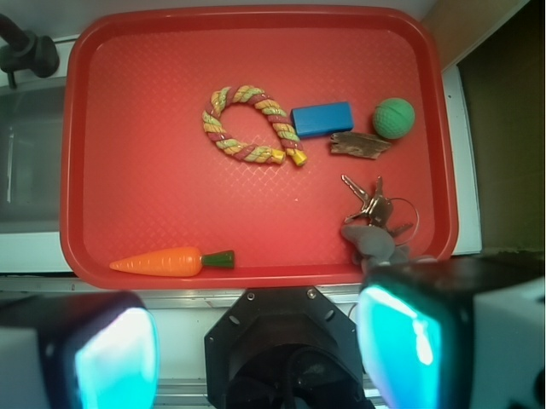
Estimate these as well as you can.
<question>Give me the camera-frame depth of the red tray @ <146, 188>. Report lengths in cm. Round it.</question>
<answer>29 centimeters</answer>
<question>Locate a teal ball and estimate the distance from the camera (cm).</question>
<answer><392, 118>, 27 centimeters</answer>
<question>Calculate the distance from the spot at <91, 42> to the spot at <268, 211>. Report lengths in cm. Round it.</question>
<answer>27 centimeters</answer>
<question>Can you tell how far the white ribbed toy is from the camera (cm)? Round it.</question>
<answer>I don't see a white ribbed toy.</answer>
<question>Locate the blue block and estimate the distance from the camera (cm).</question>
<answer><322, 118>, 28 centimeters</answer>
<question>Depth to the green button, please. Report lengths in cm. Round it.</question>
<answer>I don't see a green button.</answer>
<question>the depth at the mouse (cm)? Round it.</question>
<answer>There isn't a mouse in this view.</answer>
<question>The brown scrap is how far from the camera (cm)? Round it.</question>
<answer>29 centimeters</answer>
